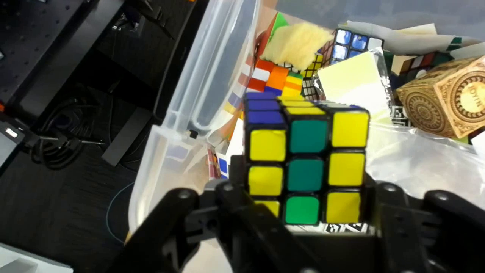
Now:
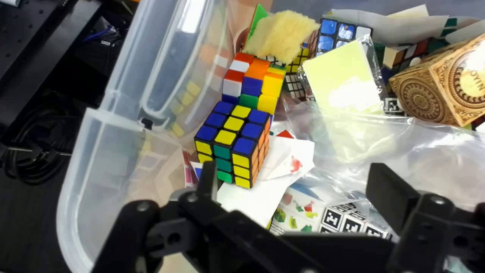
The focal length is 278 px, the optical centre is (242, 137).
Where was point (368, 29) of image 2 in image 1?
[379, 40]
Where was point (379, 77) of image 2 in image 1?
[388, 86]
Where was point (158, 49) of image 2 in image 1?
[208, 75]
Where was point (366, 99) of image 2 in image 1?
[375, 107]
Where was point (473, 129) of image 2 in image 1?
[469, 140]
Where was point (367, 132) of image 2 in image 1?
[375, 138]
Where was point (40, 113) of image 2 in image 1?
[63, 103]
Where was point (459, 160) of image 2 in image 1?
[454, 168]
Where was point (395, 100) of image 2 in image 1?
[400, 108]
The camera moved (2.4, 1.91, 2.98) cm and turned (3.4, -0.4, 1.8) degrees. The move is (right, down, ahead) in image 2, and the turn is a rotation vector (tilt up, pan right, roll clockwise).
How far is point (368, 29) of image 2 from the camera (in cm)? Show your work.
Same point in image 1: (379, 40)
Lens distortion: small
Without the rotation = (379, 40) rotated by (-3.4, 0.4, -1.8) degrees = (376, 54)
Disparity in y = 54 - 29 = 25 px
Pixels from centre = 54 - 137 = -83 px
Depth = (focal length * move down - pixels from centre * move ahead) / disparity = (278 * 1.91 - (-83) * 2.98) / 25 = (530.98 - (-247.34)) / 25 = 778.32 / 25 = 31.1 cm
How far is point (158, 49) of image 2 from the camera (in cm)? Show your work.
Same point in image 1: (208, 75)
Lens distortion: small
Without the rotation = (208, 75) rotated by (-3.4, 0.4, -1.8) degrees = (209, 93)
Disparity in x = 209 - 158 = 51 px
Pixels from centre = 209 - 242 = -33 px
Depth = (focal length * move right - pixels from centre * move ahead) / disparity = (278 * 2.4 - (-33) * 2.98) / 51 = (667.2 - (-98.34)) / 51 = 765.54 / 51 = 15.0 cm
